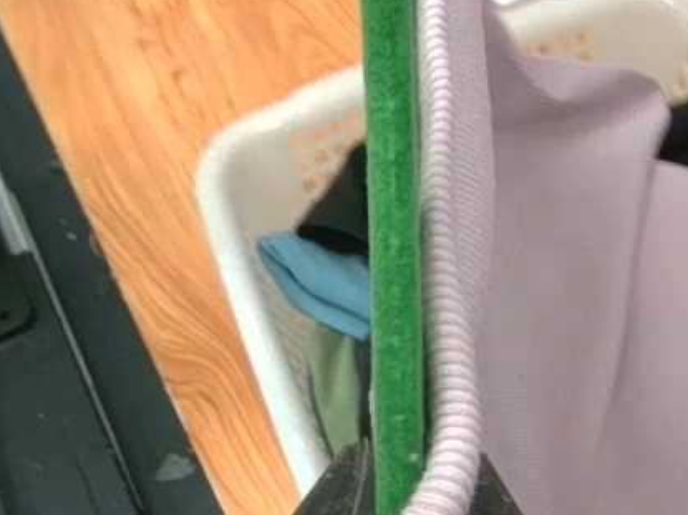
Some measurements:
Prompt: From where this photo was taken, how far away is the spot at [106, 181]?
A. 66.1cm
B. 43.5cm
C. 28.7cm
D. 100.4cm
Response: A. 66.1cm

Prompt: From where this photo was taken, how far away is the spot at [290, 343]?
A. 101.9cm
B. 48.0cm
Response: B. 48.0cm

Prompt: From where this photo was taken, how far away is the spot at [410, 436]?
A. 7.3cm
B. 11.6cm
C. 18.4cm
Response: B. 11.6cm

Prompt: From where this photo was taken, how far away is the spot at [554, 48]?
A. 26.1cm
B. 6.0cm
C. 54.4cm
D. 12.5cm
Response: C. 54.4cm

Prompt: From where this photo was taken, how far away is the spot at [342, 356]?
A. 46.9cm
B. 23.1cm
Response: A. 46.9cm

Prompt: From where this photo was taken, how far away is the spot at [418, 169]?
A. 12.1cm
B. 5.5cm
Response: A. 12.1cm

